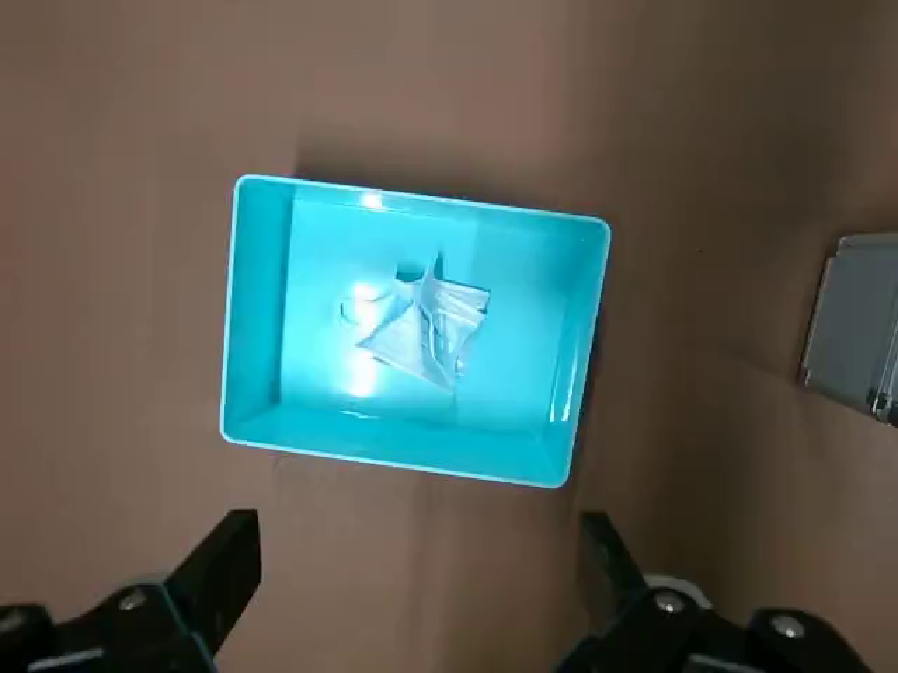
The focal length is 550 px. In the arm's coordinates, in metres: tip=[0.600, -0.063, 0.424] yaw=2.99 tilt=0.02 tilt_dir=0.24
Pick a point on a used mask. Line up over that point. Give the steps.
Used mask: at (414, 323)
Where the gripper would land: (458, 339)
Offset right in the picture ≈ -0.040 m
Offset up in the picture ≈ 0.022 m
Picture right, in the arm's axes = (cos(yaw), sin(yaw)) = (cos(2.99), sin(2.99)) = (-0.989, 0.151)
Picture up, in the arm's axes = (-sin(yaw), cos(yaw)) = (-0.151, -0.989)
Move = offset right × picture right + offset up × picture up = -0.040 × (-0.989, 0.151) + 0.022 × (-0.151, -0.989) = (0.036, -0.028) m
Goal = tip + move = (0.600, -0.063) + (0.036, -0.028) = (0.636, -0.091) m
Distance to move = √(0.036² + (-0.028)²) = 0.046 m
Lined up before the move (within 0.02 m)? 0.046 ≥ 0.02, so no
